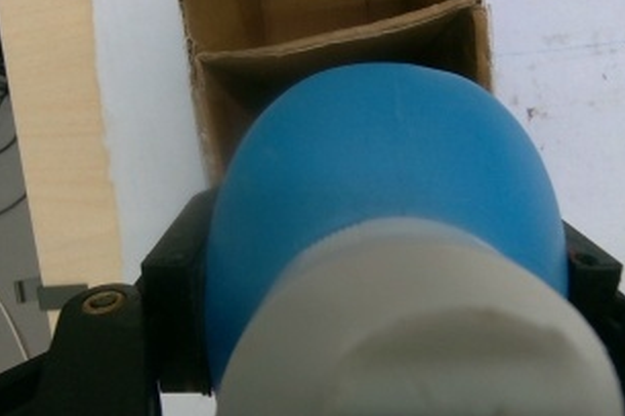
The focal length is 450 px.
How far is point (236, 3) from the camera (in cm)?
22.6
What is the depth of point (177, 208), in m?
0.33
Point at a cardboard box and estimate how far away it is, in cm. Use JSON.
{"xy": [302, 7], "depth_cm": 30.2}
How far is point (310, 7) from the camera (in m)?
0.30
